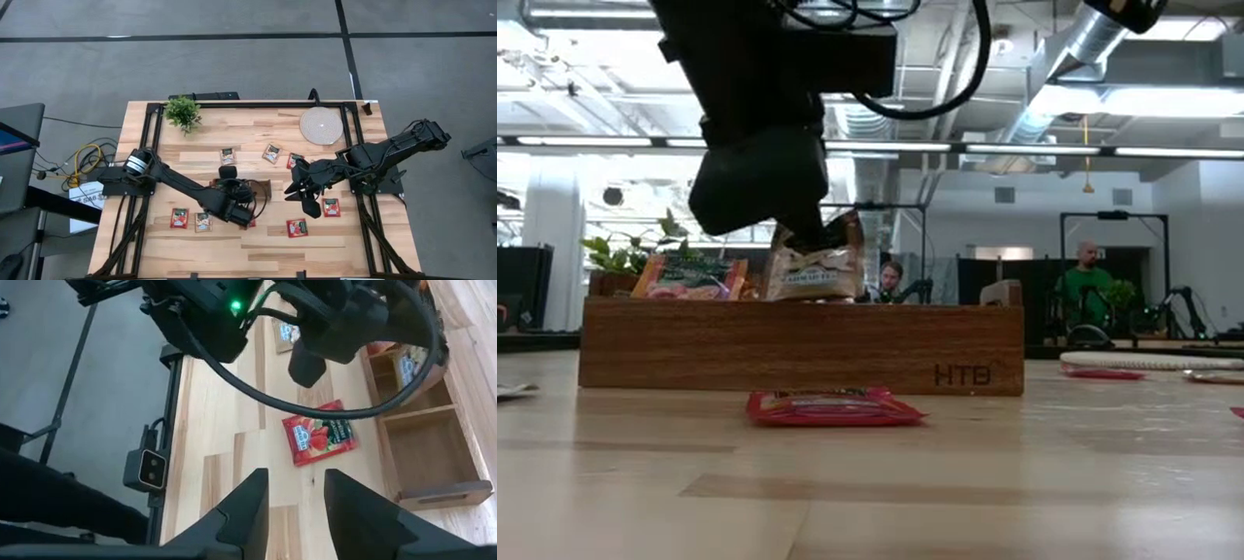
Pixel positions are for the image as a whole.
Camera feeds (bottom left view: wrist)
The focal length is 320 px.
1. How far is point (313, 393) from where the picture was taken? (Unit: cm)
approx. 40.0 cm
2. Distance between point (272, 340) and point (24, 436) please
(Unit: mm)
approx. 2140 mm
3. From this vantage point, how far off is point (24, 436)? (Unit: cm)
approx. 203.7 cm
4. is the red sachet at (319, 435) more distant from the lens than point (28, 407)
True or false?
false
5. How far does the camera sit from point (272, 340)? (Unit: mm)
approx. 467 mm
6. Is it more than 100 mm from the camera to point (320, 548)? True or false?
true
